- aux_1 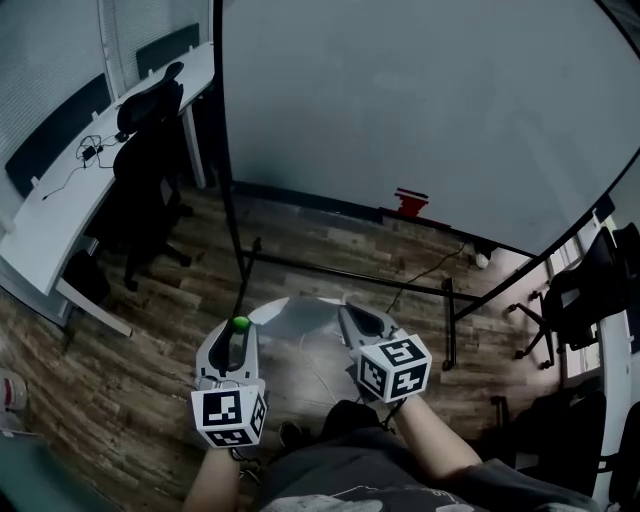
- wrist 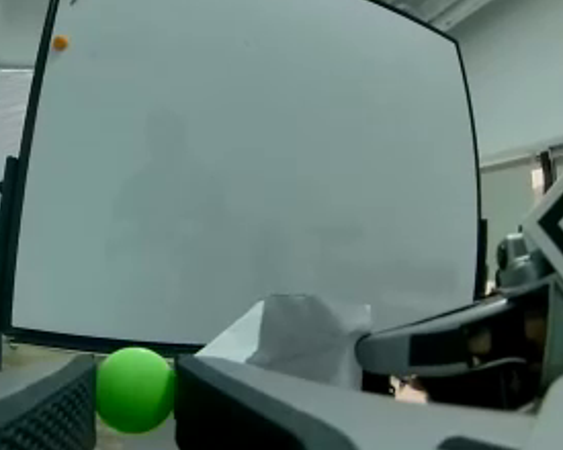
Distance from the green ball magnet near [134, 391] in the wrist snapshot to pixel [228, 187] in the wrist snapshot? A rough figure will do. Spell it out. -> five hundred five millimetres
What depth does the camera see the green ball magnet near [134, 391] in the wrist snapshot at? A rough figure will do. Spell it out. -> ninety-six millimetres
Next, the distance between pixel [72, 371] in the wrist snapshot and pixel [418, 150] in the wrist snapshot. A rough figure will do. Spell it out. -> nine hundred six millimetres
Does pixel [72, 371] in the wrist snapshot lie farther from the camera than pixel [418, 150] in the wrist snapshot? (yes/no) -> no
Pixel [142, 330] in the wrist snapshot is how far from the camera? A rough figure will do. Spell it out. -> four hundred ninety-eight millimetres
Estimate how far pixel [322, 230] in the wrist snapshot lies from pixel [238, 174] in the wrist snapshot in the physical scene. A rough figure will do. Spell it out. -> two hundred thirteen millimetres
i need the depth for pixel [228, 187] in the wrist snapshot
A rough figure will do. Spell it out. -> five hundred eighty-one millimetres
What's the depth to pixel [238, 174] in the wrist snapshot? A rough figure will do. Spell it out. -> five hundred ninety-two millimetres
